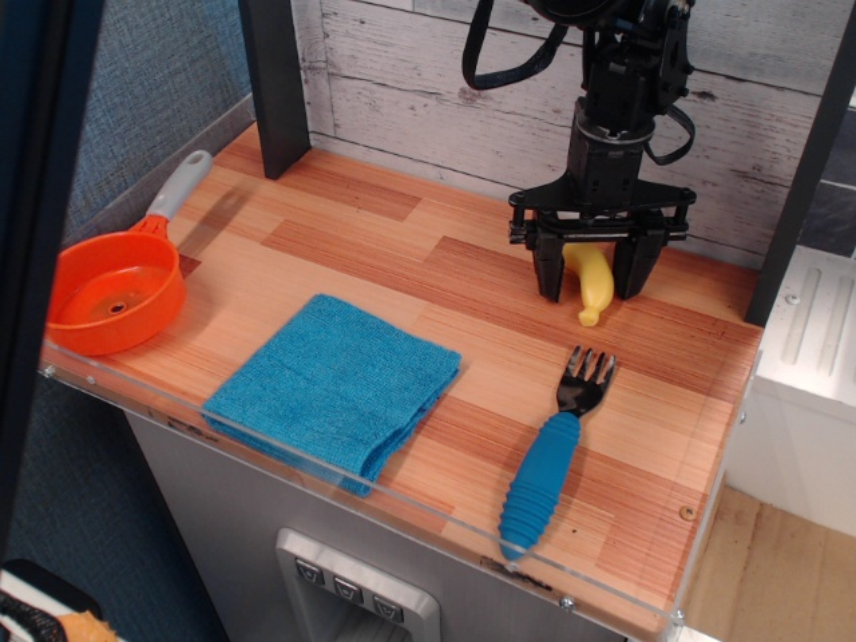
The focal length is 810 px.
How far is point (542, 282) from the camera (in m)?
0.47
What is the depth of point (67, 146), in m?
0.15
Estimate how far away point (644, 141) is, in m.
0.41
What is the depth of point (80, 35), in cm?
14.5
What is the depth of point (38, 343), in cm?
16.3
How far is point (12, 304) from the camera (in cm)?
15.4
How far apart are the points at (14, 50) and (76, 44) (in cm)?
1.2
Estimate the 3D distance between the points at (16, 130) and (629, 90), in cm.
31.4
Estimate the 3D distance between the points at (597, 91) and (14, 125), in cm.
31.7
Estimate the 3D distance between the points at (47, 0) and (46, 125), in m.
0.02
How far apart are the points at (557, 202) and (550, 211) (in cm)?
1.3
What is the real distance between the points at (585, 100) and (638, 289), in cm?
11.4
